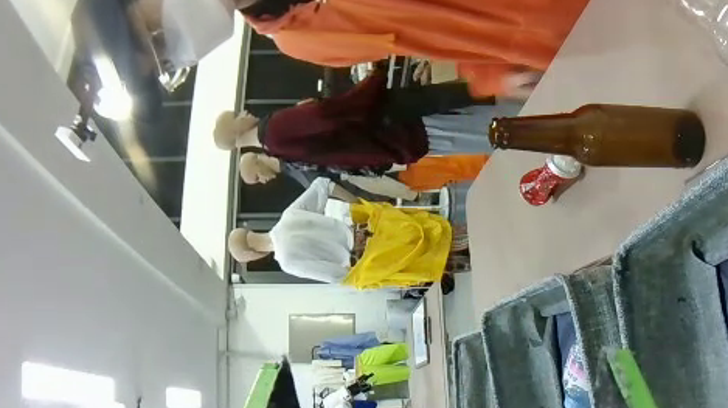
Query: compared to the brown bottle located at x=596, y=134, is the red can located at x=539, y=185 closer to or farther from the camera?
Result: Farther.
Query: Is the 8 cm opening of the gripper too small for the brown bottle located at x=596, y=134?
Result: No.
